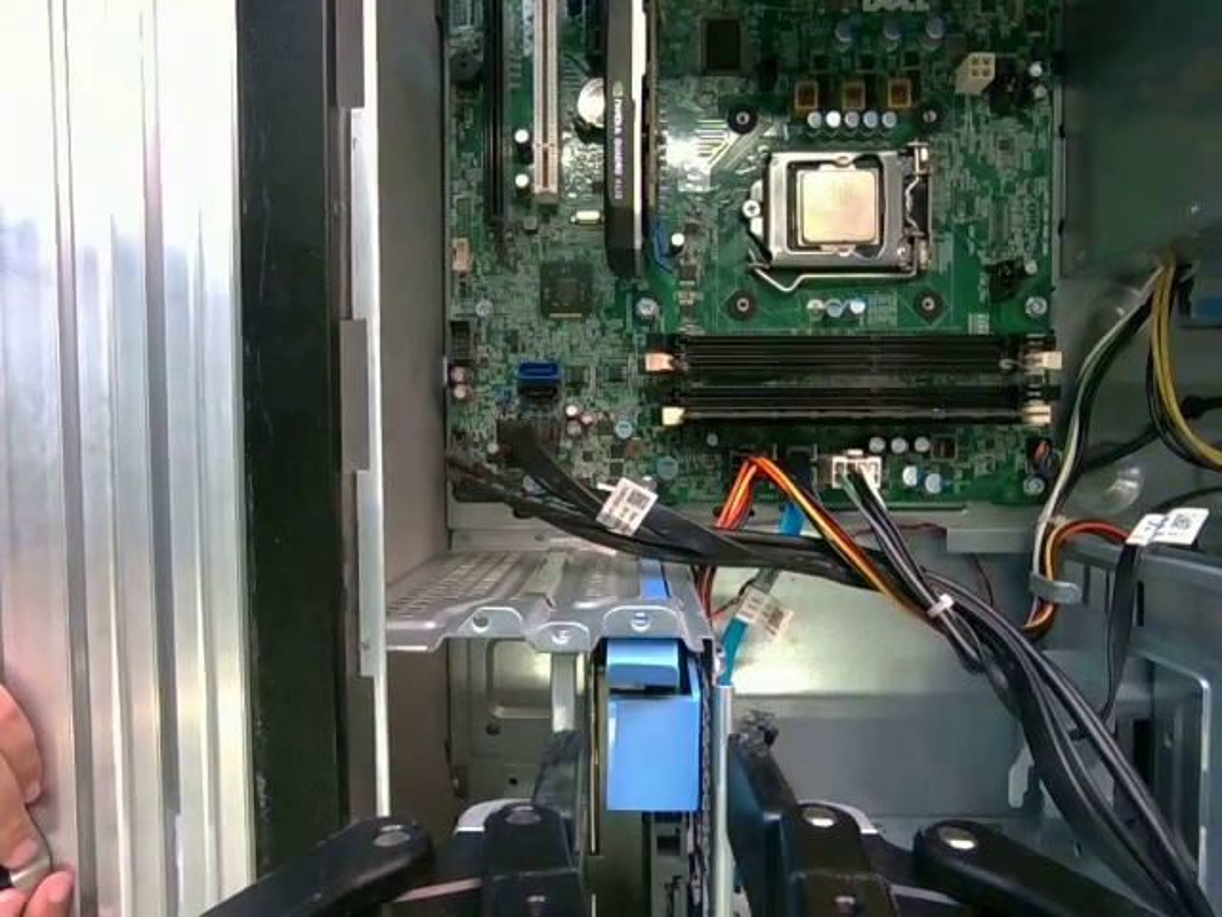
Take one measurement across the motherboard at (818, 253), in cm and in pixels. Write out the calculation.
Real size ≈ 24.4 cm
Edge pixels: (451, 253), (1051, 253)
Apparent size = 1051 - 451 = 600 px
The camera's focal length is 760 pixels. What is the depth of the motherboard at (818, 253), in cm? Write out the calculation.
Depth = focal length × real size / apparent size = 760 × 24.4 / 600 = 30.9 cm
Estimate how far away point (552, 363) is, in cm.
30.3
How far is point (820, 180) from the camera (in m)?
0.302
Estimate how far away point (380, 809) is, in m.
0.163
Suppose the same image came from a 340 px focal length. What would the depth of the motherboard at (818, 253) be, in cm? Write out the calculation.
Depth = focal length × real size / apparent size = 340 × 24.4 / 600 = 13.8 cm
